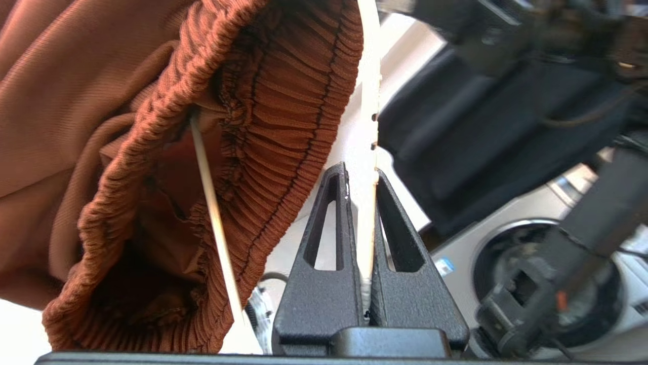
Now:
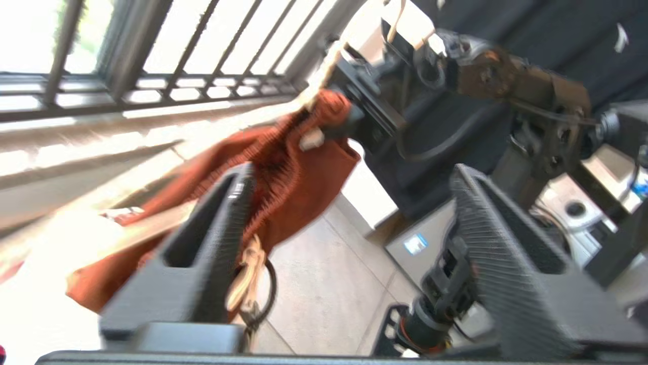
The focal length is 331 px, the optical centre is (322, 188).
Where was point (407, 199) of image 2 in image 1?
[441, 213]
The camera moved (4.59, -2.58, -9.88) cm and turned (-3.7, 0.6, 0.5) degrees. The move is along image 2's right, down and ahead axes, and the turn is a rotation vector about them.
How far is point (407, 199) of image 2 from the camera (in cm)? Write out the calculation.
Same point in image 1: (441, 213)
Lens distortion: small
Without the rotation = (441, 213) rotated by (3.7, -0.6, -0.5) degrees = (437, 191)
Shift in x = 437 - 407 = 30 px
Pixels from centre = 437 - 322 = 115 px
Depth = (focal length * move right - pixels from centre * move ahead) / shift = (331 * 4.59 - 115 * (-9.88)) / 30 = (1519.29 - (-1136.2)) / 30 = 2655.49 / 30 = 88.5 cm
